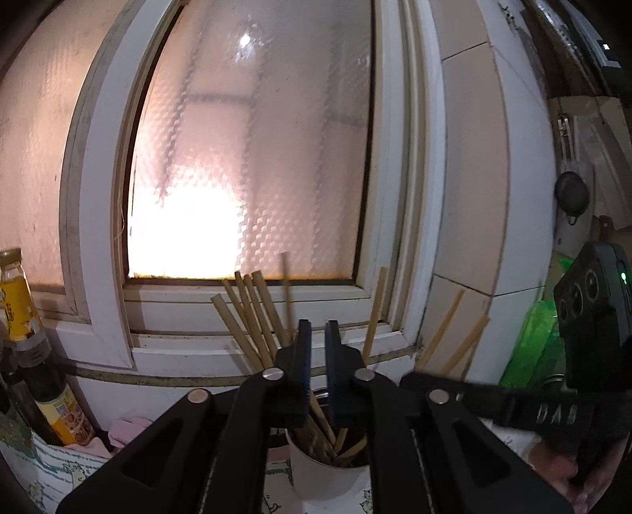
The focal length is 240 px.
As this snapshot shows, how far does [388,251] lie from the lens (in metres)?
0.339

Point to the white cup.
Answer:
(328,475)

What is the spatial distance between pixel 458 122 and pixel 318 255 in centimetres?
27.0

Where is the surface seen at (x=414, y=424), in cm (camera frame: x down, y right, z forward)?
(5.2, 3.3, 6.1)

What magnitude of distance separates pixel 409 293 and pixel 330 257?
121 millimetres

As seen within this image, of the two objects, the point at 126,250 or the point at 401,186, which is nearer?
the point at 126,250

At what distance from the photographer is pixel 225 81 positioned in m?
0.231

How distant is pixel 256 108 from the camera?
256mm

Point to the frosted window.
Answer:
(253, 158)

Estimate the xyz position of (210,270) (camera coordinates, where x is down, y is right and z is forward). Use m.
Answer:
(0.007, -0.130, 0.287)

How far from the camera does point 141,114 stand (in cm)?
20.2

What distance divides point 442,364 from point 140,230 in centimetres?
42.3

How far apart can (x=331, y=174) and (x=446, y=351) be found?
0.919ft

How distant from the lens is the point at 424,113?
260mm

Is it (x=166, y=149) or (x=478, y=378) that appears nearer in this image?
(x=166, y=149)

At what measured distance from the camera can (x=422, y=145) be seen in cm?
27.3

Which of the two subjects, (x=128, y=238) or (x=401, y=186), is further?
(x=401, y=186)

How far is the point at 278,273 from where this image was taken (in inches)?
12.61

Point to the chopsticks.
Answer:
[253,312]

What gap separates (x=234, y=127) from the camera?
254 millimetres

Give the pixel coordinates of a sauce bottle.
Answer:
(24, 316)
